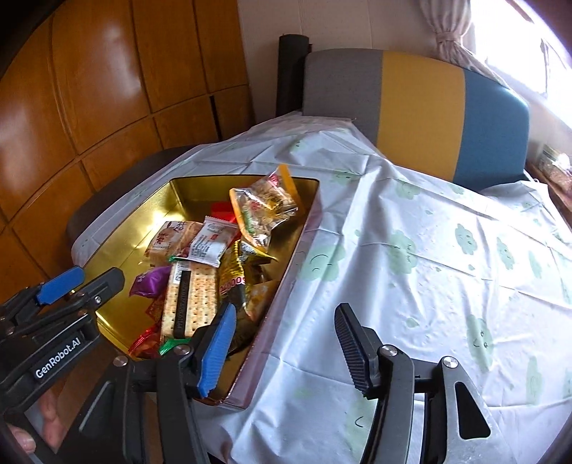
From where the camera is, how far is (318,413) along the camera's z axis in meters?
0.136

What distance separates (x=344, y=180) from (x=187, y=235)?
27.2cm

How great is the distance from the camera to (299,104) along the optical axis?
3.219 feet

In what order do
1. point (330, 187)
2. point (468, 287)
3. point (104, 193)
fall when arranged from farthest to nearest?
point (104, 193) → point (330, 187) → point (468, 287)

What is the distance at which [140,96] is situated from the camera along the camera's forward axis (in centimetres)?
61.3

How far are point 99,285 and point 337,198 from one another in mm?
319

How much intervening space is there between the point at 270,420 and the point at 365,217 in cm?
27.8

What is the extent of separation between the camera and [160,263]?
9.92 inches

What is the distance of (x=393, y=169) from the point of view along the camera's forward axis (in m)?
0.373

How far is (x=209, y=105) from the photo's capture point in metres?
0.975

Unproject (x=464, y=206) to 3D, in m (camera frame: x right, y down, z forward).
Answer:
(0.333, -0.079, 0.299)

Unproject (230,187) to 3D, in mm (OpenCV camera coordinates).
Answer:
(-87, -99, 336)

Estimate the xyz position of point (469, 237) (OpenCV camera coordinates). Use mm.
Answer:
(285, -19, 251)

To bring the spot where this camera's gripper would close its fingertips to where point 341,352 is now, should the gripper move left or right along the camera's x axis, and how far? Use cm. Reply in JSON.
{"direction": "right", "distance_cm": 4.8}

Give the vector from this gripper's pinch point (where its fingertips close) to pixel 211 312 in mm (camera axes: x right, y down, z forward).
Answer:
(-64, 17, 47)

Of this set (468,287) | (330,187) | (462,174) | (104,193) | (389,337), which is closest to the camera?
(389,337)

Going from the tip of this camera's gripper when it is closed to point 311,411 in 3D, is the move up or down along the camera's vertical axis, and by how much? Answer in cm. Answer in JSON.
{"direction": "down", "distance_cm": 9.2}

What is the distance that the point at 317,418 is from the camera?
13.3 cm

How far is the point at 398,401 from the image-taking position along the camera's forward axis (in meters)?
0.047

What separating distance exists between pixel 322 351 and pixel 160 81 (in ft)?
3.772

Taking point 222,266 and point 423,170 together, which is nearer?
point 222,266

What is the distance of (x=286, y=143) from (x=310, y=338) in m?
0.462

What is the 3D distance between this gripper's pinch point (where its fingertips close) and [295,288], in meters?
0.094

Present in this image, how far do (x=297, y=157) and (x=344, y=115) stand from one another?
0.604m

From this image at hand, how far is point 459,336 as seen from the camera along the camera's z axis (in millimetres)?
157

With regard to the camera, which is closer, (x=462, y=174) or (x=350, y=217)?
(x=350, y=217)

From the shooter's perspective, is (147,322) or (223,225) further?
(223,225)
